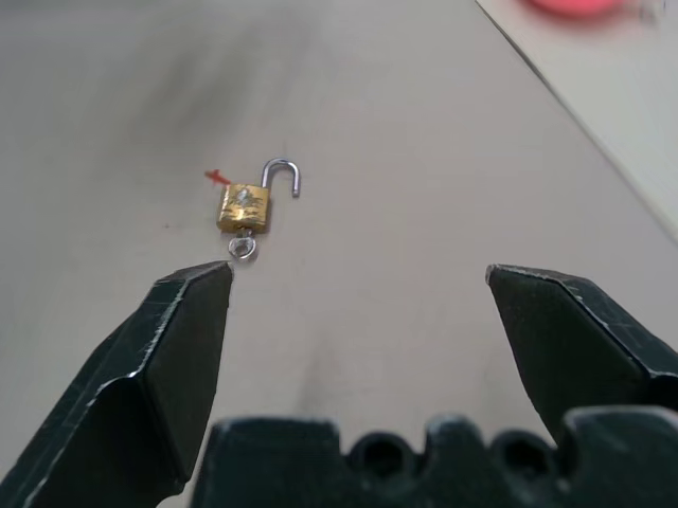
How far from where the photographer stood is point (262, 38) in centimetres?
28.5

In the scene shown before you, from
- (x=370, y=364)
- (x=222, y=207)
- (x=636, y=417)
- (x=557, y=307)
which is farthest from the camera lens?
(x=222, y=207)

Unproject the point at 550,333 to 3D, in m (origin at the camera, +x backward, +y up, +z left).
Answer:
(-0.077, -0.015, -0.040)

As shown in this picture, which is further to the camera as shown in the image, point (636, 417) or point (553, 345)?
point (553, 345)

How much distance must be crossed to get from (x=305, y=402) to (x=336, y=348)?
0.026 meters

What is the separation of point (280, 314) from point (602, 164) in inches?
8.43

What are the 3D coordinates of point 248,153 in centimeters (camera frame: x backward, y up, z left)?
(-23.2, 5.4, 4.7)

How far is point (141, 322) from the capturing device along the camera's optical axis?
2.59 inches

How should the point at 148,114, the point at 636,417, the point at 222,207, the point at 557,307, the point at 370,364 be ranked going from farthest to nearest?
the point at 148,114 → the point at 222,207 → the point at 370,364 → the point at 557,307 → the point at 636,417

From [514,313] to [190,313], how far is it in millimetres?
67

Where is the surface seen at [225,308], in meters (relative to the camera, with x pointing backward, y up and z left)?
(-0.099, -0.013, 0.026)

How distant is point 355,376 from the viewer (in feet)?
0.568

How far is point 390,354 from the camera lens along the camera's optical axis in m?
0.178

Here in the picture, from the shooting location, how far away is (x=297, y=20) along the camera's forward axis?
298mm

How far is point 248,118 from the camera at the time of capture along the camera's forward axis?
246 mm

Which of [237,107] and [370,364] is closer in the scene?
[370,364]

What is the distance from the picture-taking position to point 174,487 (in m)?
0.068

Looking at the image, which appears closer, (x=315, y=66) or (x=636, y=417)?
(x=636, y=417)

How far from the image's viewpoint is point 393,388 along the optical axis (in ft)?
0.558

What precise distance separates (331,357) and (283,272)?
4.6 centimetres

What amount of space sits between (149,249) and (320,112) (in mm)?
127

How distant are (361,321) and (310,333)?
23mm

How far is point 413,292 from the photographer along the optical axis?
0.634ft
